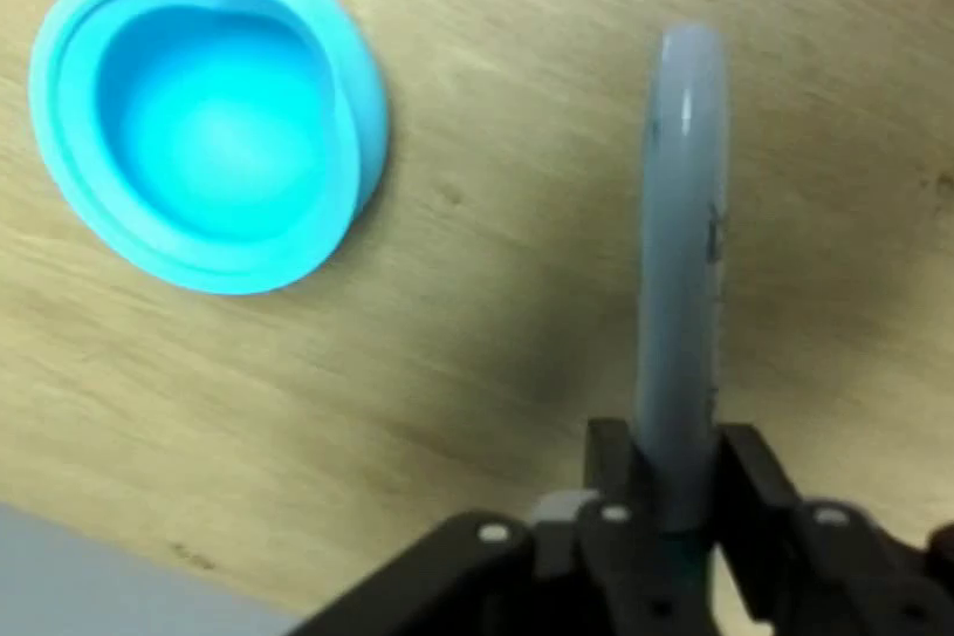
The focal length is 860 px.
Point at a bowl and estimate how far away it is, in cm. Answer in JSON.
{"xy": [210, 113], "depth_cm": 29.9}
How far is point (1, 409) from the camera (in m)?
0.41
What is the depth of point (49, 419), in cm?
41.0
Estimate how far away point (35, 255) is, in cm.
36.4
